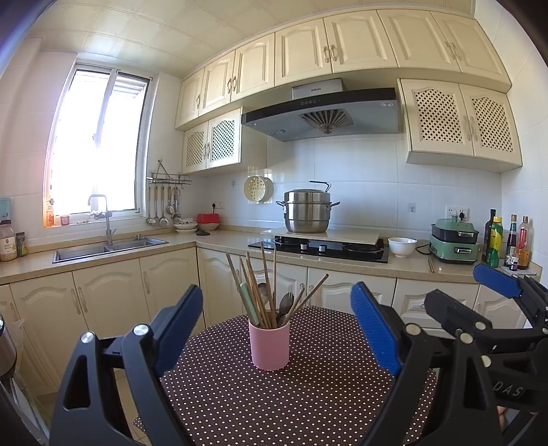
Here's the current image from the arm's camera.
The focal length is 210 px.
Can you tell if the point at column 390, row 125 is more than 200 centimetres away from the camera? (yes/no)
No.
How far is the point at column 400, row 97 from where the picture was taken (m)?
The depth is 0.823 metres.
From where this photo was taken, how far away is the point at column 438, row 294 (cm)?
Roughly 9.8 centimetres from the viewpoint.
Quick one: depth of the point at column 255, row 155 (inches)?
Somewhere near 61.0 inches.
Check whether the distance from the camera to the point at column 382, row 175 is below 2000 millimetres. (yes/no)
Yes.
